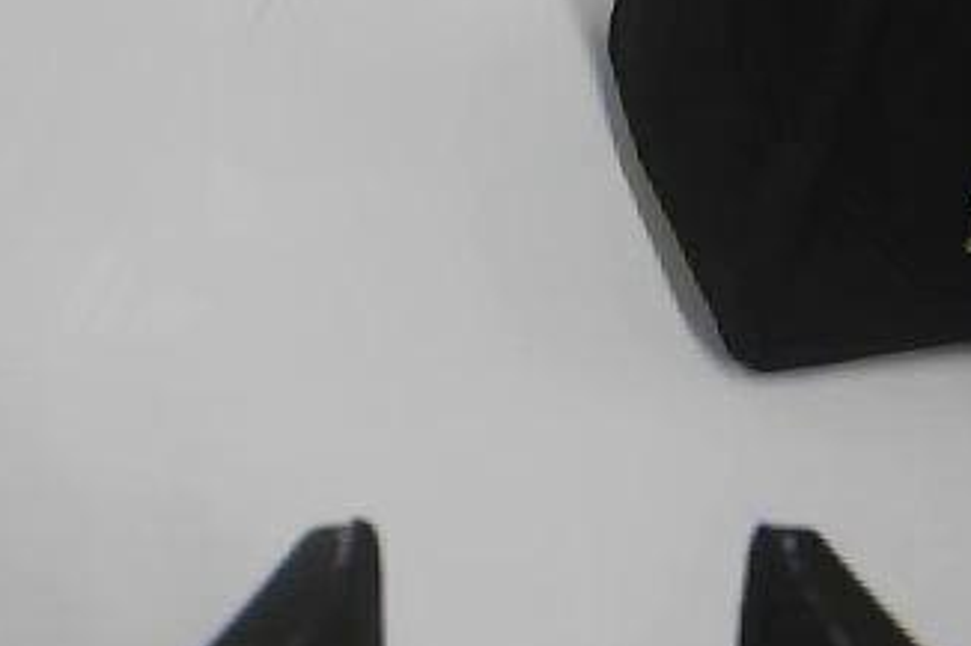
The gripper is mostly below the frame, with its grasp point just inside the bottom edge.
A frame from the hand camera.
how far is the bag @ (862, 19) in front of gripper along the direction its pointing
15.9 centimeters

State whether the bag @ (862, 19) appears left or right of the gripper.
right

